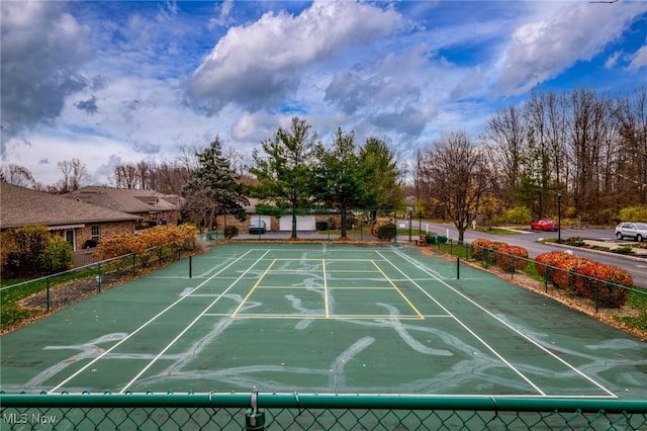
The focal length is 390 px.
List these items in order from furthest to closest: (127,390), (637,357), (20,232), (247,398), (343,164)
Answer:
1. (343,164)
2. (20,232)
3. (637,357)
4. (127,390)
5. (247,398)

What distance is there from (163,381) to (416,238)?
35.6 m

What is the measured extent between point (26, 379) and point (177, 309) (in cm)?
576

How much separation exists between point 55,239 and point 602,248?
117ft

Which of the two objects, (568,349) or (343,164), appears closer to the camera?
(568,349)

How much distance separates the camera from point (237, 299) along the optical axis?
15234mm

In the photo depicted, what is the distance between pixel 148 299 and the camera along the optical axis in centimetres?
1516

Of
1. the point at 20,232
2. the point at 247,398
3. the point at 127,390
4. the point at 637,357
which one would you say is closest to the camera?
the point at 247,398

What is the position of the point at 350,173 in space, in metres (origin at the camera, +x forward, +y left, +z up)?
(37.91, -2.60, 4.08)

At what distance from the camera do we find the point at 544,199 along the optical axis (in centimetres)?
5897

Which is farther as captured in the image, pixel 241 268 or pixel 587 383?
pixel 241 268

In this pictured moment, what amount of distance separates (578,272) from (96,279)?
69.7ft

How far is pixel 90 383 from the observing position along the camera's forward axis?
26.5ft

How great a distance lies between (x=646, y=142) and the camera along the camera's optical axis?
3962cm

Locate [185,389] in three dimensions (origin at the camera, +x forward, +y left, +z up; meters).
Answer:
(7.86, 2.78, -3.49)

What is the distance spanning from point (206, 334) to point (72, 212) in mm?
19615

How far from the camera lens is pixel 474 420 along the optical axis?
689 centimetres

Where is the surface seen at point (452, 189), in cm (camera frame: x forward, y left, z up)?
(3347, -1106, 221)

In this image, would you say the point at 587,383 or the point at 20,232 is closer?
the point at 587,383

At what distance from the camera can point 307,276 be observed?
20.1m

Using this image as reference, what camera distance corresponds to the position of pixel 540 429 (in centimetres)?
672

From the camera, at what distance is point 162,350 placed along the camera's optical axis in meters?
9.91

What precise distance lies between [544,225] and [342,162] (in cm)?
2759
